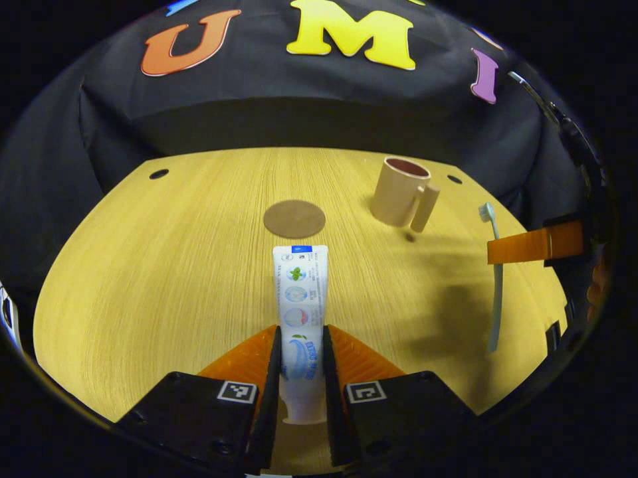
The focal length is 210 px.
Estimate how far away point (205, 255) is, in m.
0.224
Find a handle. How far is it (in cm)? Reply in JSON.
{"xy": [430, 191], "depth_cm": 20.9}
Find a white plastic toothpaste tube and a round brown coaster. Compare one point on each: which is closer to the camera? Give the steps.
White plastic toothpaste tube: pixel (300, 261), depth ≈ 14.0 cm
Round brown coaster: pixel (294, 218), depth ≈ 28.0 cm
Compare the depths: 14.0 < 28.0
Closer to the camera: white plastic toothpaste tube
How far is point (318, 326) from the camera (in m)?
0.130
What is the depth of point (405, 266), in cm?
23.2
